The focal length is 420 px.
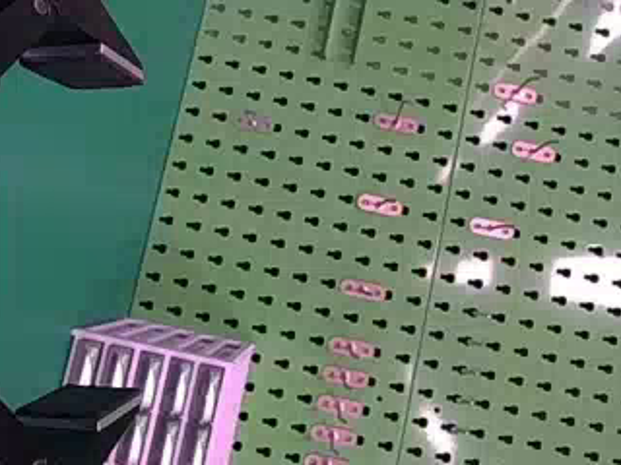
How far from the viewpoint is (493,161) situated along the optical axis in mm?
716

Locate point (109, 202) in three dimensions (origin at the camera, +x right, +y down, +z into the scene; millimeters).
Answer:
(-280, -42, 607)

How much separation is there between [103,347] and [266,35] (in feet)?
1.890

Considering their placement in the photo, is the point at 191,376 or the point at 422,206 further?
the point at 422,206

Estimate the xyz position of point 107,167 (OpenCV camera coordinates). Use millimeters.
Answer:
(-271, -88, 583)

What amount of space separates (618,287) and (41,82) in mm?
890

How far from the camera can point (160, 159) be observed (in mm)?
727

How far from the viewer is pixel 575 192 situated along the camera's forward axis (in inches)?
27.67

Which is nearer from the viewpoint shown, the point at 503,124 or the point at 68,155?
the point at 68,155

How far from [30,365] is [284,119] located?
1.681 ft

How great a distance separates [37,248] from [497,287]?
67.5 cm

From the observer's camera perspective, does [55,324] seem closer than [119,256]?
Yes

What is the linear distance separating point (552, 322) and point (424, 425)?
11.21 inches

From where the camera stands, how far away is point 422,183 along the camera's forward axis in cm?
72.1

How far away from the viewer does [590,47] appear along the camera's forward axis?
0.721 m

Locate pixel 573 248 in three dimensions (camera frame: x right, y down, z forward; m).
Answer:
(0.461, 0.029, 0.698)

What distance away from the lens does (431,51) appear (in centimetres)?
75.2

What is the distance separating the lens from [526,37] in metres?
0.729

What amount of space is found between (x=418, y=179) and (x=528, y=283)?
263mm

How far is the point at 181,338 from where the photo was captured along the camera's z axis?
0.669 metres

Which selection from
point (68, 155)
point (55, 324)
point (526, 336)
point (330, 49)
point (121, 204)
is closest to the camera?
point (68, 155)

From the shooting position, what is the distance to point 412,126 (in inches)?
28.74

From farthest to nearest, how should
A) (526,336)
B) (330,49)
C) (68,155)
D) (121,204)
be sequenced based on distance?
(330,49) > (526,336) > (121,204) > (68,155)
